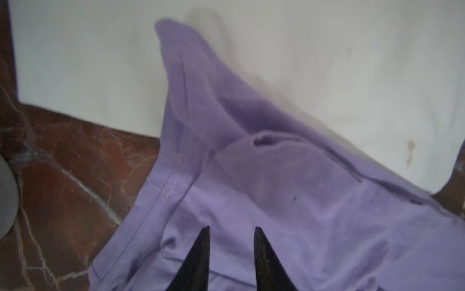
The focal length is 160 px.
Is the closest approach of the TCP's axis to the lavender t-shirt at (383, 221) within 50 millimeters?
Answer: No.
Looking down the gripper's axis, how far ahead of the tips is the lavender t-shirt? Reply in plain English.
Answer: 17 millimeters along the approach axis.
